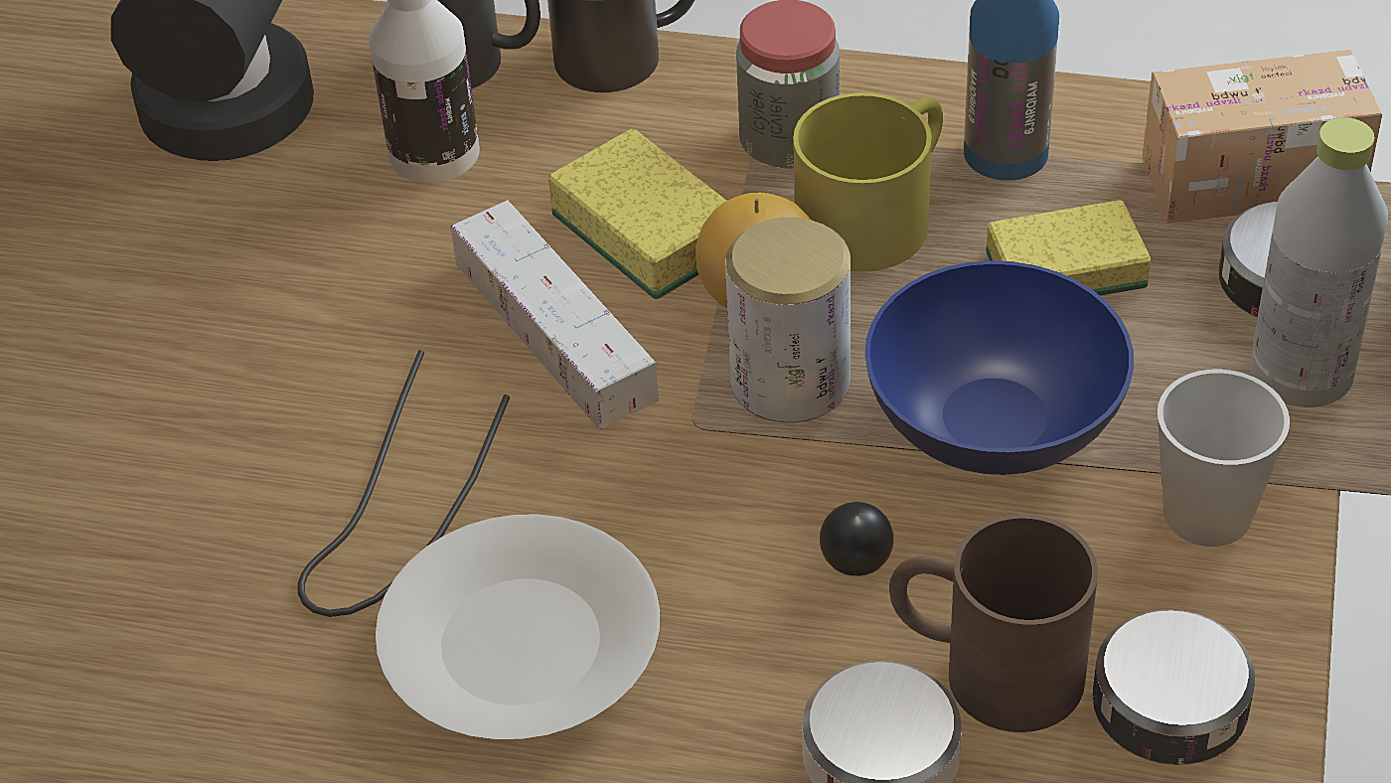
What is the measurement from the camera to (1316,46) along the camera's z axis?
2925 mm

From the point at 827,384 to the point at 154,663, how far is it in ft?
1.405

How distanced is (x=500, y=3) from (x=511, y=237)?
4.891 feet

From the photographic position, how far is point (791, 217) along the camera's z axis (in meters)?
1.500

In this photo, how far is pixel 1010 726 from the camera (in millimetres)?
1367

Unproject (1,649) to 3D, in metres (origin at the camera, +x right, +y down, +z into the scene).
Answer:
(-0.399, 0.148, 1.440)

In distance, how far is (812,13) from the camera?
165.2 cm

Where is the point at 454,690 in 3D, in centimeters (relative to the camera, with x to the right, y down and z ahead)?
(-13.5, 16.7, 139.8)

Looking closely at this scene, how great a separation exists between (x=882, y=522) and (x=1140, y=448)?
7.22 inches

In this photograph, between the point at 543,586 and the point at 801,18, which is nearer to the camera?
the point at 543,586

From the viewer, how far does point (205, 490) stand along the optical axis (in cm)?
151.7

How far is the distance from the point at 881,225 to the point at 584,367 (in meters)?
0.219

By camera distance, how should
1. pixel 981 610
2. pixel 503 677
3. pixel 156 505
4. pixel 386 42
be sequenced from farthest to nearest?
pixel 386 42 → pixel 156 505 → pixel 503 677 → pixel 981 610

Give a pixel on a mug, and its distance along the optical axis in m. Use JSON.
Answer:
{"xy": [868, 151], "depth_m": 1.659}

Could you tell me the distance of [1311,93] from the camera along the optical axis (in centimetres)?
161.1

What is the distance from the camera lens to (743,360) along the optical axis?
1.507 metres

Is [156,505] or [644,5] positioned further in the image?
[644,5]

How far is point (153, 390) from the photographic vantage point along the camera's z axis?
1578 millimetres

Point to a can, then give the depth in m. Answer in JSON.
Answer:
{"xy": [881, 726], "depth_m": 1.333}
